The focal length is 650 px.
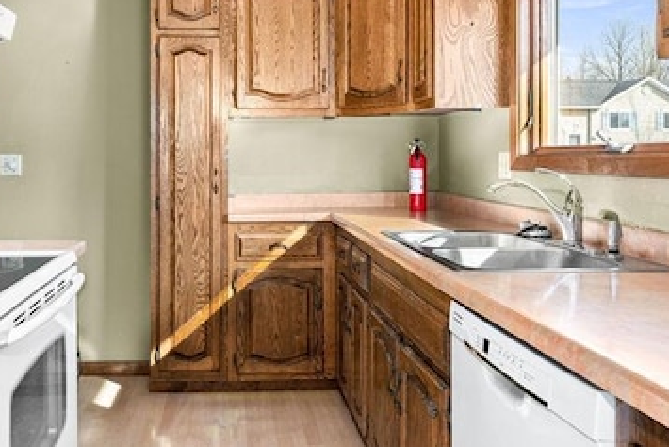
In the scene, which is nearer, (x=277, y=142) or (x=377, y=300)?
(x=377, y=300)

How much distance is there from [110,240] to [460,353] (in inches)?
97.0

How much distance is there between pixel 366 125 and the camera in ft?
11.9

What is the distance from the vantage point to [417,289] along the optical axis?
1.91 metres

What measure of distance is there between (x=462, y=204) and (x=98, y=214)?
1912 mm

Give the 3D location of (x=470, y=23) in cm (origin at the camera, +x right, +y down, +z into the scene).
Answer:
(55, -83, 271)

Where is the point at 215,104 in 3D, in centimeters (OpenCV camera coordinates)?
(-59, -59, 315)

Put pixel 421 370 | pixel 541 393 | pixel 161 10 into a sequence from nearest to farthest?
pixel 541 393 → pixel 421 370 → pixel 161 10

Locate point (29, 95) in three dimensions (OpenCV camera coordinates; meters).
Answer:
(-1.66, -0.69, 3.33)

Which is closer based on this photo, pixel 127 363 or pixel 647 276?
pixel 647 276

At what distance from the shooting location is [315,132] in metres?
3.58

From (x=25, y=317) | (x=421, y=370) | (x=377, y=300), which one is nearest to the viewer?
(x=25, y=317)

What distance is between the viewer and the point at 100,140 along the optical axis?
3426 mm

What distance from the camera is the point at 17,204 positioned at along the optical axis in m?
3.38

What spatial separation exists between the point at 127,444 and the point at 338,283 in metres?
1.21

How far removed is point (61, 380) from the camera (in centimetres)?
184

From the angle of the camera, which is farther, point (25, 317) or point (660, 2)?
point (25, 317)

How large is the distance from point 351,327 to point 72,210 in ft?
5.45

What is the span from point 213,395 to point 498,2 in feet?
7.32

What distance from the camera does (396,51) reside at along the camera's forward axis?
305 cm

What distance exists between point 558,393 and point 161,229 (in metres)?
2.39

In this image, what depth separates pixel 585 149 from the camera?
221 centimetres

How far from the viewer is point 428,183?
12.0 feet
